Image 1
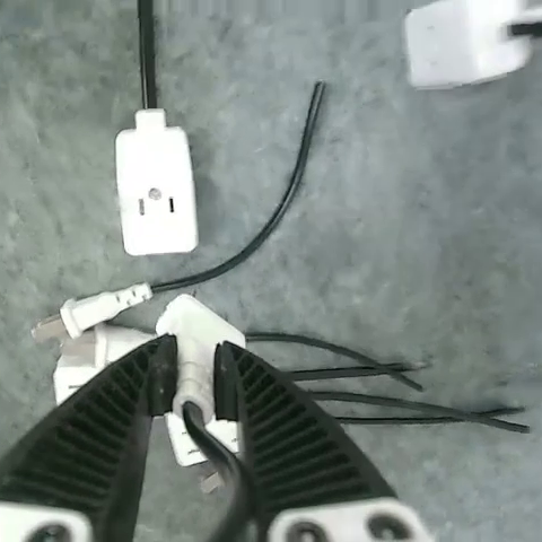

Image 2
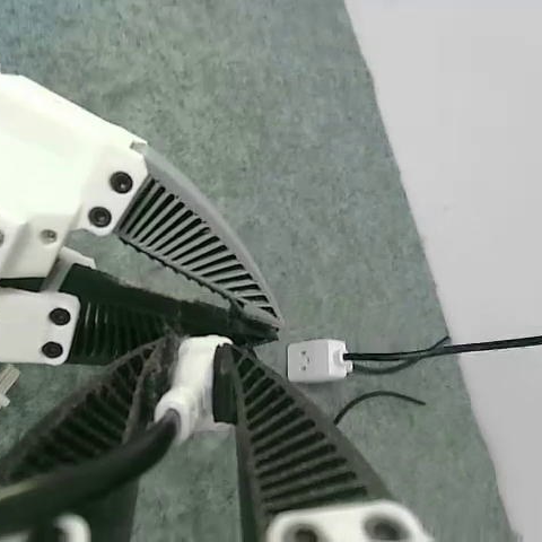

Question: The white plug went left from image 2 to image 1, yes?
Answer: Yes.

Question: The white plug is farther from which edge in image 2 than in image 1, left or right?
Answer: Left.

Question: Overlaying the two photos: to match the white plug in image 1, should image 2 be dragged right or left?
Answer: Left.

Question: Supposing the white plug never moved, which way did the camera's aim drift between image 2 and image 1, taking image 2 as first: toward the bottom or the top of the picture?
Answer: The bottom.

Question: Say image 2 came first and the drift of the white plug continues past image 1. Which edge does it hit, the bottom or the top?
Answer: The top.

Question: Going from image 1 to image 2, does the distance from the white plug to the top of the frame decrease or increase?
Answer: Increase.

